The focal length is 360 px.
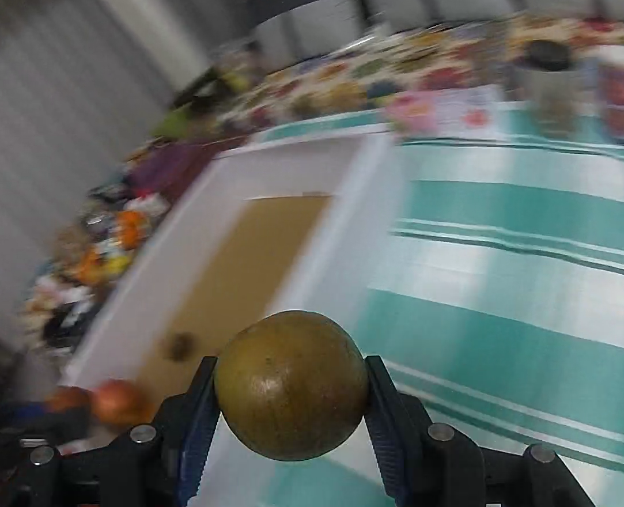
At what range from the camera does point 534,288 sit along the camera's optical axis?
28.8 cm

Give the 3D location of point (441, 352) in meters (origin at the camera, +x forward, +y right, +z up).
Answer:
(0.299, 0.118, -0.088)

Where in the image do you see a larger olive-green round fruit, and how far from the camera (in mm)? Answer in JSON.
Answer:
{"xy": [291, 385], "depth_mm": 93}

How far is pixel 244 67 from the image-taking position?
1.433 m

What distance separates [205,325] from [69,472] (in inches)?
16.67

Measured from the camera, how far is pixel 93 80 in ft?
7.544

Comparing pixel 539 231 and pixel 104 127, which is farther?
pixel 104 127

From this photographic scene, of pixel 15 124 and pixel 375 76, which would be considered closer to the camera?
pixel 375 76

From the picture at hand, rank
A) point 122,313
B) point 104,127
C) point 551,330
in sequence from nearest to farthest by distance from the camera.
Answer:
point 551,330 < point 122,313 < point 104,127

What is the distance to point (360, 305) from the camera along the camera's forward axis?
1.221 ft

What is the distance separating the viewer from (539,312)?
27.1cm

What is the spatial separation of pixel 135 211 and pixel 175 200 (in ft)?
0.576

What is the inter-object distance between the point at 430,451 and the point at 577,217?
14.17 inches

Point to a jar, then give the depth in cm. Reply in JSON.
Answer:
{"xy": [552, 94], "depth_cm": 34.6}

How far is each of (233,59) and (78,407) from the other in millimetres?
1628

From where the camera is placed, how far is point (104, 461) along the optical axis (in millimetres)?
63

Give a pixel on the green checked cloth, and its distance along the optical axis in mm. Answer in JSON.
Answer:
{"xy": [544, 333], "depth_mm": 257}

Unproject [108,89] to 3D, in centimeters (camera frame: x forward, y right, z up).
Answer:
(242.7, -169.5, 143.5)

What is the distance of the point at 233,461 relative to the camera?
9.88 inches

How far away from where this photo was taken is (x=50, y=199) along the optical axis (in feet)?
7.482
